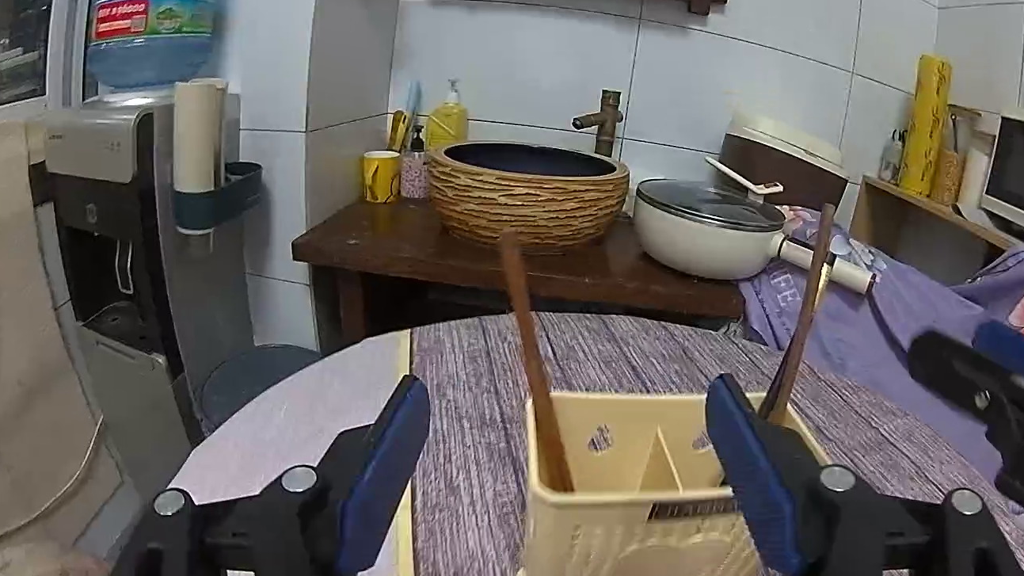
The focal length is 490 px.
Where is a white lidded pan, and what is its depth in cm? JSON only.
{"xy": [704, 238], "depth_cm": 77.0}
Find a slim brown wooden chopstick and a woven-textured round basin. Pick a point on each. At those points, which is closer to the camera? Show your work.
Slim brown wooden chopstick: pixel (530, 341), depth ≈ 22.2 cm
Woven-textured round basin: pixel (530, 195), depth ≈ 76.7 cm
Depths: 22.2 < 76.7
Closer to the camera: slim brown wooden chopstick
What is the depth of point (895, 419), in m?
0.47
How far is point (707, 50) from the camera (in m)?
1.09
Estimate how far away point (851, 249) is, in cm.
75.4
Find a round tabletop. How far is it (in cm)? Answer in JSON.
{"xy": [487, 396], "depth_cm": 45.6}
